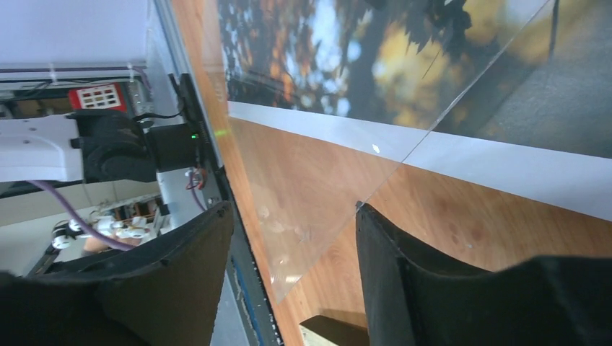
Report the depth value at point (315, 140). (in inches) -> 8.5 in
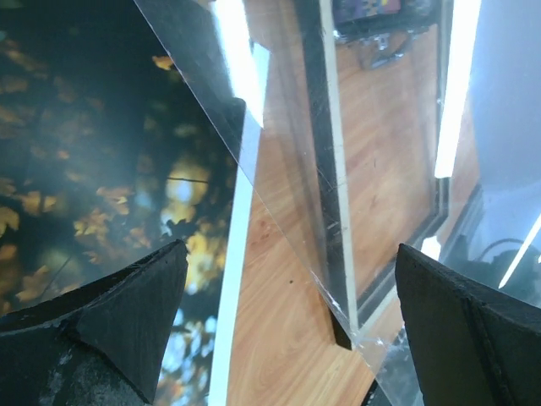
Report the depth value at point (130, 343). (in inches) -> 3.9 in
